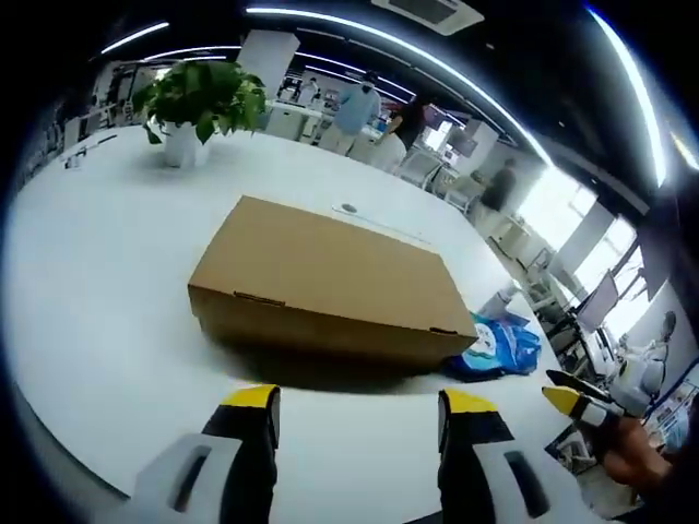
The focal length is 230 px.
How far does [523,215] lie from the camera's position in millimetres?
3825

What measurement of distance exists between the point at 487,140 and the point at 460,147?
2409mm

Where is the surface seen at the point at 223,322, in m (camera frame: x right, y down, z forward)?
(-0.118, 0.034, 0.172)

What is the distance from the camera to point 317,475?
0.500 feet

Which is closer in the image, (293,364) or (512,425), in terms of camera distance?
(293,364)

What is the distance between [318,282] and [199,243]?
226mm

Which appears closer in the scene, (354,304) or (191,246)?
(354,304)

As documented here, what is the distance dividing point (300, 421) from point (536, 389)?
0.499m

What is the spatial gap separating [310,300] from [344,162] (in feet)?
2.856

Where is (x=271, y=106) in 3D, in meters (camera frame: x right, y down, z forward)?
(-1.135, -2.272, 2.133)

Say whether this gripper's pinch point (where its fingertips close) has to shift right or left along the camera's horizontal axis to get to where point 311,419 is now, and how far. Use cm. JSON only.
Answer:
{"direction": "left", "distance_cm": 4.4}

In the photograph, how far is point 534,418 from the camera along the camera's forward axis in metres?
0.297

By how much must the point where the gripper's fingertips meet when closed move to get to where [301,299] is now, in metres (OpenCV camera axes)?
(-0.043, -0.038, 0.052)

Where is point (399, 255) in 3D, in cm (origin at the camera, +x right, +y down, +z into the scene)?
(4.9, -3.5, 28.5)

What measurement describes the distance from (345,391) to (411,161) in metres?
2.500

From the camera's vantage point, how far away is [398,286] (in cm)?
24.0

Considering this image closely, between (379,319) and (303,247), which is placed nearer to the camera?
(379,319)

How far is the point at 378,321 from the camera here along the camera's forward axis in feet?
0.634

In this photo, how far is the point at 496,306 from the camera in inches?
15.20

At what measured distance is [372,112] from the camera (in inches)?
83.18

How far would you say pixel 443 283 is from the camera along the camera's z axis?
286 millimetres

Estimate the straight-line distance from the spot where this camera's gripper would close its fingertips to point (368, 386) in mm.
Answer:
138

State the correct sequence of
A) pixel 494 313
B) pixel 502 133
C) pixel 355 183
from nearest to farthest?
pixel 494 313 → pixel 355 183 → pixel 502 133

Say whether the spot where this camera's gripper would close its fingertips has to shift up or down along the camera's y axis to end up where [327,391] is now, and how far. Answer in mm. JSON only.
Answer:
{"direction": "down", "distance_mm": 62}

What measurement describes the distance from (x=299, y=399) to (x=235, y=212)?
0.209 m

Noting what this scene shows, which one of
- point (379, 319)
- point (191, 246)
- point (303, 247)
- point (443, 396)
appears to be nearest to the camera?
point (443, 396)

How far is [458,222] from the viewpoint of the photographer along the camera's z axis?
0.937m
